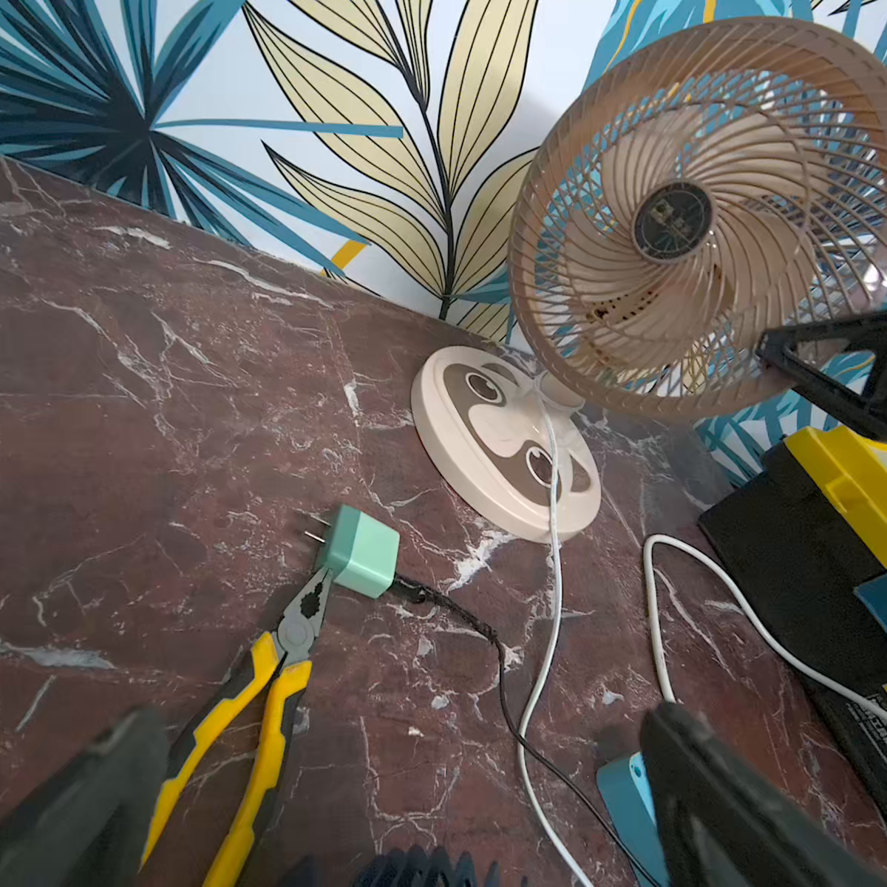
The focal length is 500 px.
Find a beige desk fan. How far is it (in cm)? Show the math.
Pixel: (715, 216)
Edge pixels: (547, 136), (772, 395)
Size in pixels = sqrt((772 - 547)^2 + (395 - 136)^2) = 343 px
Real size ≈ 23.5 cm
Distance = focal length * real size / size in pixels = 500 * 23.5 / 343 = 34.3 cm
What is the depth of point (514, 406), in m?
0.505
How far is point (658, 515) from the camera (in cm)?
58.6
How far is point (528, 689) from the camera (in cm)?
34.5
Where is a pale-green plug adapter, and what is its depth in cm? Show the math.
Pixel: (361, 549)
Edge pixels: (327, 539), (396, 566)
Size in pixels = sqrt((396 - 327)^2 + (566 - 539)^2) = 74 px
Real size ≈ 4.6 cm
Distance = focal length * real size / size in pixels = 500 * 4.6 / 74 = 31.1 cm
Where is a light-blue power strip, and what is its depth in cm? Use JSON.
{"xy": [625, 791], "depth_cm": 31.0}
